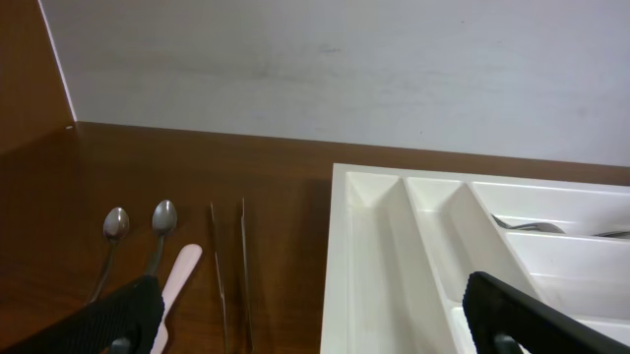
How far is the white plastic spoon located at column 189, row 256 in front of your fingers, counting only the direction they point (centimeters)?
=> 19.2 cm
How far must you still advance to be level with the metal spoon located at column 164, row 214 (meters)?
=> 0.244 m
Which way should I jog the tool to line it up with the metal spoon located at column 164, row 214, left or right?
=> Left
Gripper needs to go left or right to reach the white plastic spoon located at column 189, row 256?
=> Left
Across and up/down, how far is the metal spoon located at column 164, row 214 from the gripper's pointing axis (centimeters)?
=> Left: 17.7 cm and down: 13.1 cm
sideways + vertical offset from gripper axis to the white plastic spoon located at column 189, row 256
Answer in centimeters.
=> Left: 13.3 cm and down: 14.8 cm
